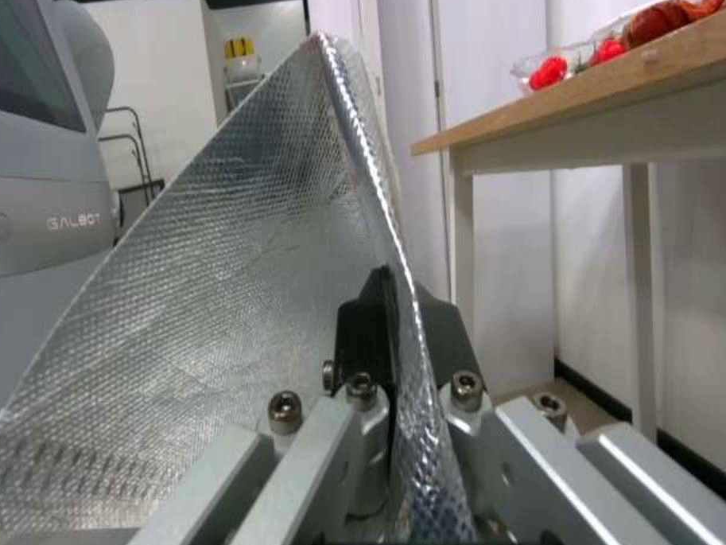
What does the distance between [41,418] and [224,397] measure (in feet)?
0.216

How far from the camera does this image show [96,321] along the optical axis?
14.8 centimetres

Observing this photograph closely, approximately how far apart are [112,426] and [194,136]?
9.412 feet

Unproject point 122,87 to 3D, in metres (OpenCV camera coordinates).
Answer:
(-1.617, -0.935, 2.555)

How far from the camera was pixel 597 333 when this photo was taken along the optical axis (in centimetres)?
125.2

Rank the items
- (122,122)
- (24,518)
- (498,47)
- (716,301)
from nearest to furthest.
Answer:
(24,518) → (716,301) → (498,47) → (122,122)

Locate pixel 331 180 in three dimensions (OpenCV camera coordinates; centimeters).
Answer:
(-1.3, -2.9, 16.0)

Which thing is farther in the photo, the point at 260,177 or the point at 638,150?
the point at 638,150

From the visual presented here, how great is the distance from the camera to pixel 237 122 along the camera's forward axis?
0.489ft

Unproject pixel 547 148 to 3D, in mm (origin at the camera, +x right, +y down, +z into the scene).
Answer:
(246, -124, 517)

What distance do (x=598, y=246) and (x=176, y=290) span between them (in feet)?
4.335

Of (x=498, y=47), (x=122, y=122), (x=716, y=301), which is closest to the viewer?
(x=716, y=301)

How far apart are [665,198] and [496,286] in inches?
20.73

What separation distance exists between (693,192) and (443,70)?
0.686 m

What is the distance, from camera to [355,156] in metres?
0.139

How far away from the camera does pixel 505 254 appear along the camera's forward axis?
1.354 metres

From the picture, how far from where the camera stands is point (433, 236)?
1.324 m

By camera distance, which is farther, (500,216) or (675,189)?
(500,216)

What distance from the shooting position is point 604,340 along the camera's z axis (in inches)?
48.07

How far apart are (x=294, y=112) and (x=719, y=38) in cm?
24.0

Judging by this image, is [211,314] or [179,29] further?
[179,29]

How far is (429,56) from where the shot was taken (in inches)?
47.94

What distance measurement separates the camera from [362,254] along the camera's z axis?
16.7 centimetres
